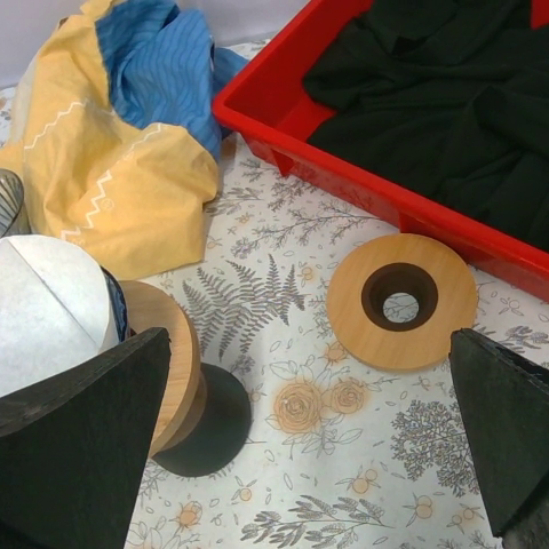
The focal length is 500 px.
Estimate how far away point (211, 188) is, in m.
0.50
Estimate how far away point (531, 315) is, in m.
0.39
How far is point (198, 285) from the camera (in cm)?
47.7
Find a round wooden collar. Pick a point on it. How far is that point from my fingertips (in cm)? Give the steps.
Where the fingertips would meet: pixel (308, 341), depth ≈ 14.9 cm
Round wooden collar: pixel (402, 263), depth ≈ 41.0 cm
Ahead = object depth − fingertip depth = 41.0 − 14.9 = 26.1 cm
Right of the fingertips ≈ 7.6 cm
Down from the fingertips ≈ -3.2 cm
Distance = √(ahead² + right² + down²) = √(26.1² + 7.6² + (-3.2)²) = 27.4 cm
